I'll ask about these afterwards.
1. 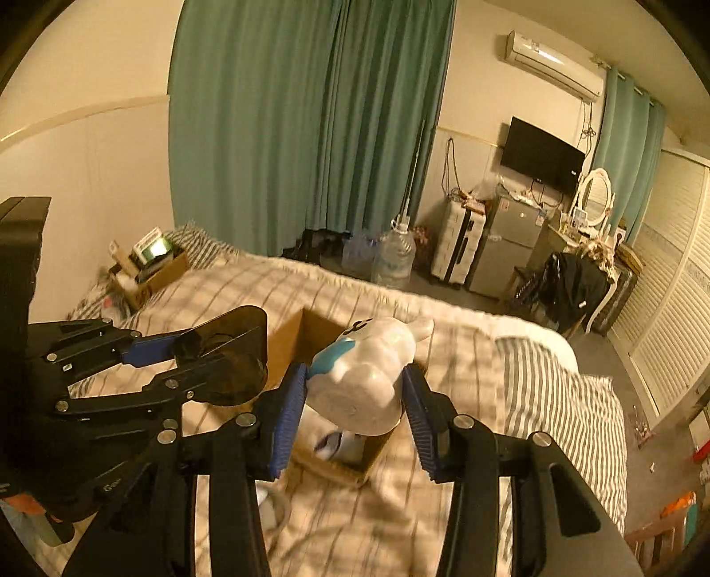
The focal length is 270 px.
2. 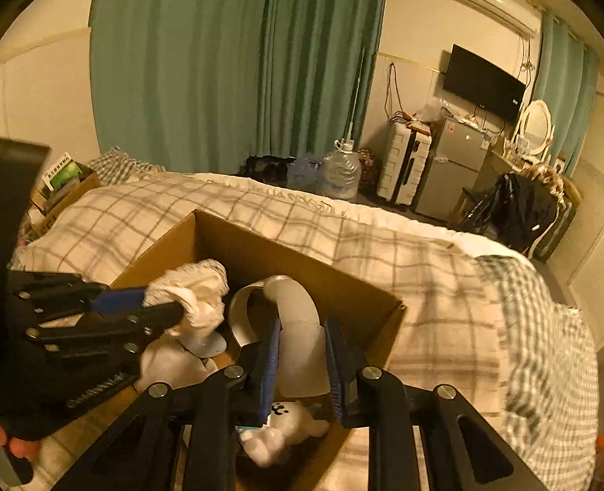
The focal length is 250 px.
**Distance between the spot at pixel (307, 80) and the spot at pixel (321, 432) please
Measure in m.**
2.22 m.

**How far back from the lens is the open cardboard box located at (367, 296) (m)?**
0.19 m.

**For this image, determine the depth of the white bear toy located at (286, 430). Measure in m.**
0.14 m.

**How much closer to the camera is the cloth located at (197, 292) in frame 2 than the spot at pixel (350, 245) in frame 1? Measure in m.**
1.90 m.

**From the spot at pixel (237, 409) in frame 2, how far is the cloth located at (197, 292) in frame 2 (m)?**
0.12 m.

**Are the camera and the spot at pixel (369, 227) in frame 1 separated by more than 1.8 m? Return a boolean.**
True

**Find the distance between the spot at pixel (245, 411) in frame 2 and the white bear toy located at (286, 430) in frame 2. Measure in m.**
0.12 m.

